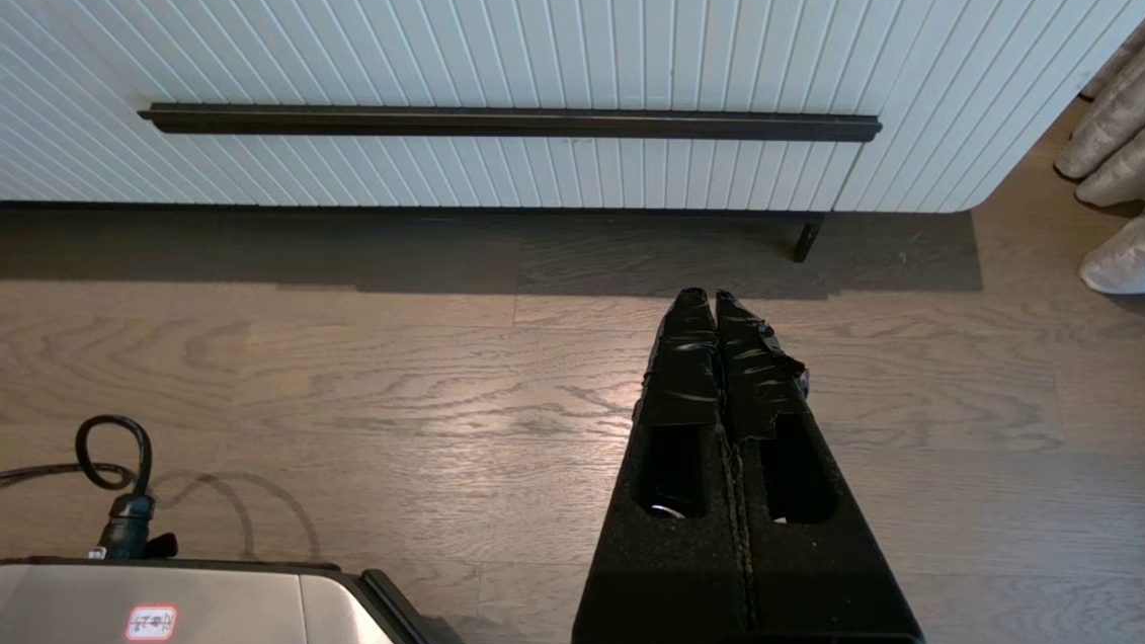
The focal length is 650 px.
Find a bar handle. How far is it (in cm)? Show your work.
Location: (512, 123)
Edge pixels: (142, 118), (881, 129)
Size in the image = √((881 − 142)² + (129 − 118)²) = 739 px
Physical size ≈ 59.8 cm
Depth = focal length × physical size / size in the image = 650 × 59.8 / 739 = 52.6 cm
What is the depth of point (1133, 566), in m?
0.655
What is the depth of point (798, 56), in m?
0.467
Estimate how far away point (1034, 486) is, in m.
0.686
